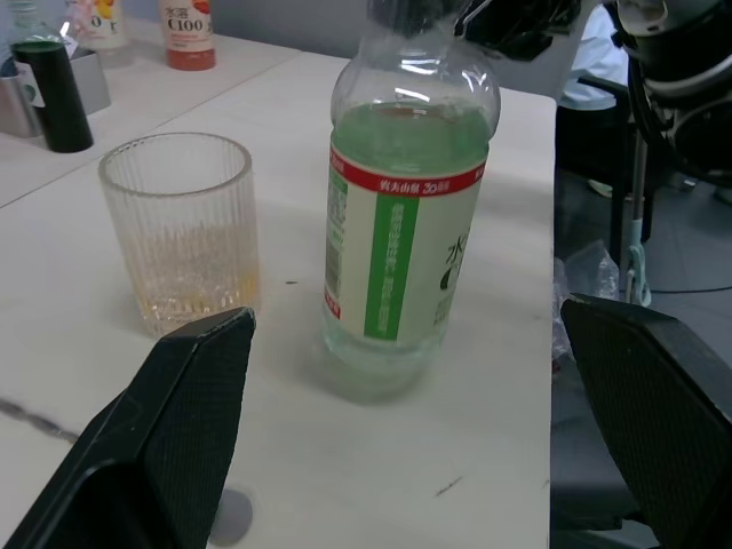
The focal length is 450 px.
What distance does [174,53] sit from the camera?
57.4cm

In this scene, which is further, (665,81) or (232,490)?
(665,81)

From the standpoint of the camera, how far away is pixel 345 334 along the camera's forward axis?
20.8 cm

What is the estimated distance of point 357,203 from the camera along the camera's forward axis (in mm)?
167

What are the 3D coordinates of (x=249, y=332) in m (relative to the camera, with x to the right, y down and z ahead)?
(-0.025, 0.013, 0.098)

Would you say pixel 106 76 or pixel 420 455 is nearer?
pixel 420 455

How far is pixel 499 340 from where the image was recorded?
0.265m

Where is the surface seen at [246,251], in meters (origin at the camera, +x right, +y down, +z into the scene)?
(-0.062, -0.012, 0.234)

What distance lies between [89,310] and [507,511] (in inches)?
9.52

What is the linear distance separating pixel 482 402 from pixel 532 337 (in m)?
0.063

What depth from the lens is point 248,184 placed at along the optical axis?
0.707 feet

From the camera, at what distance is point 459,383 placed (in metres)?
0.237

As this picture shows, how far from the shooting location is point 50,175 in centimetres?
36.3

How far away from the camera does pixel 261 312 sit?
0.880 feet

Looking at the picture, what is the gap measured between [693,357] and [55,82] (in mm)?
451

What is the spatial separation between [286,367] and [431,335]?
0.263 feet

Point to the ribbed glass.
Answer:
[178,232]

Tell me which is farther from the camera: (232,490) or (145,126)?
(145,126)
